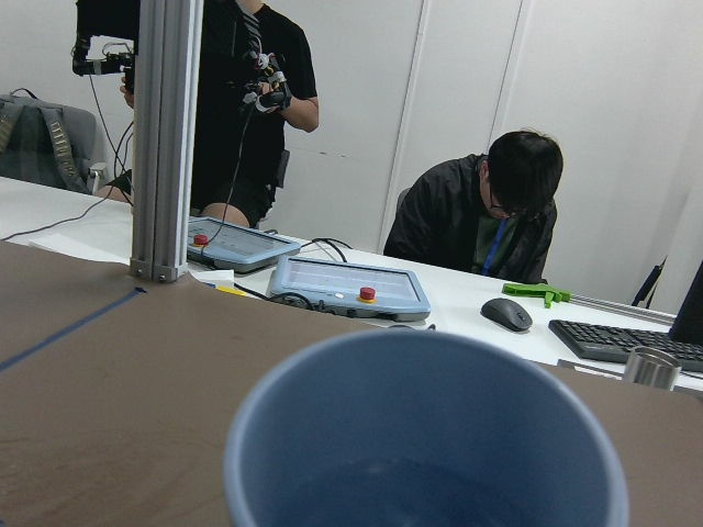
Prompt: In three-dimensional space, how far apart are the surface at (601, 445) and the surface at (331, 295)?
(A) 752 millimeters
(B) 479 millimeters
Response: (A) 752 millimeters

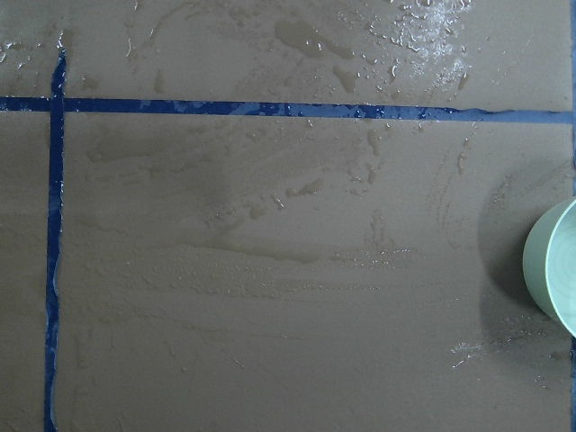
Prompt: In three-dimensional space, how far apart are the surface at (435, 230) and the surface at (142, 342)?
(A) 151 millimeters
(B) 234 millimeters
Response: (B) 234 millimeters

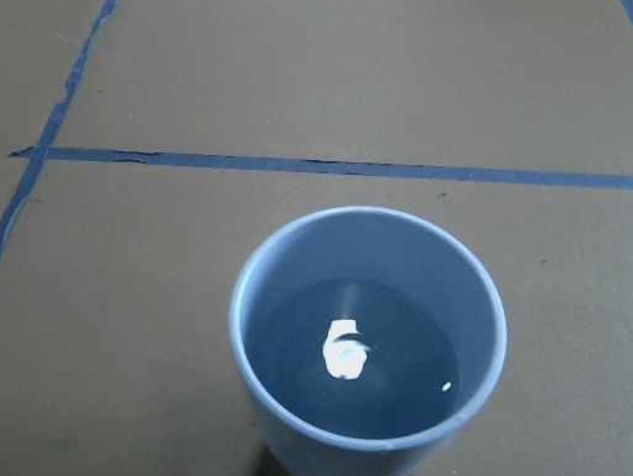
Prompt: In three-dimensional space, how far apart are the surface at (520, 114) and the surface at (374, 449)?
(A) 146 millimeters
(B) 294 millimeters
Response: (B) 294 millimeters

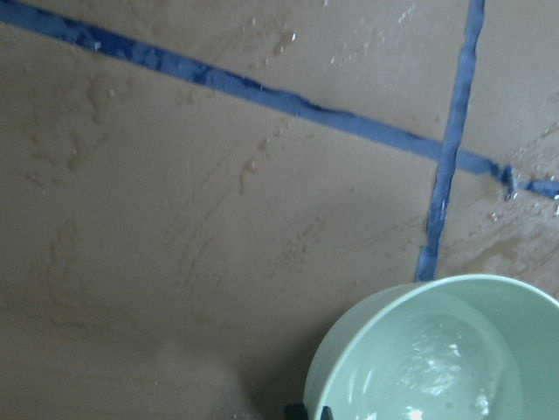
Prompt: In three-dimensional space, how far apart are the surface at (354, 259) and the surface at (541, 356)?
(A) 49 millimeters
(B) 96 millimeters
Response: (B) 96 millimeters

